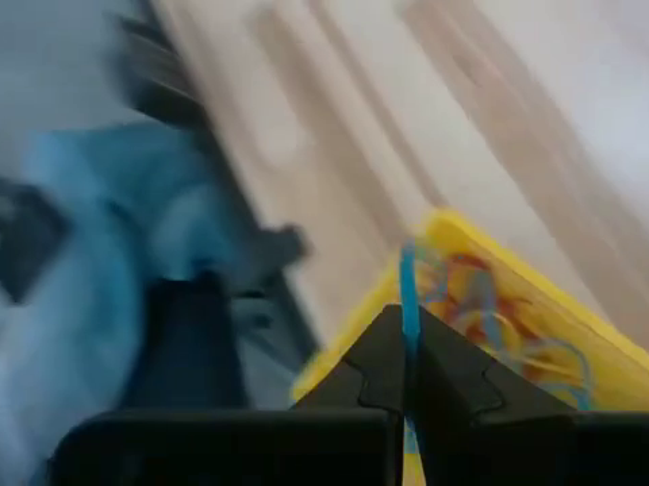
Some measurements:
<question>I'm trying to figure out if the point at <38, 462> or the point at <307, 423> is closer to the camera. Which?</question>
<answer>the point at <307, 423></answer>
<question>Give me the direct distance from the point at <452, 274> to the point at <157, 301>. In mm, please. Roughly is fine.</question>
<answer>approx. 549 mm</answer>
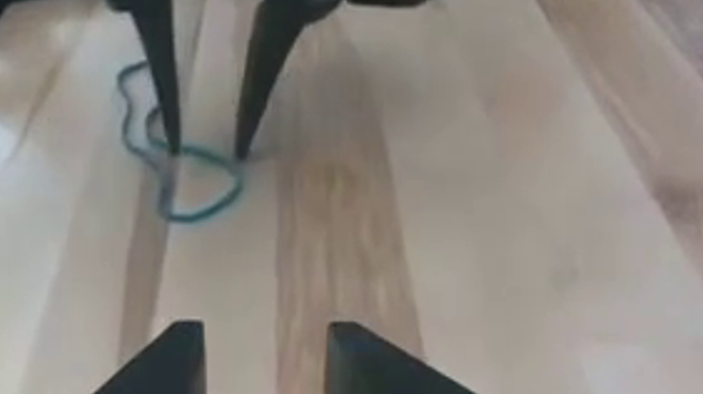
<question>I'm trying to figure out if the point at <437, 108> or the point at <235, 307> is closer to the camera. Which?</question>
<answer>the point at <235, 307></answer>
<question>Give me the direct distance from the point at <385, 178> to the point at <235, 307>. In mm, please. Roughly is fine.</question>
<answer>approx. 88 mm</answer>
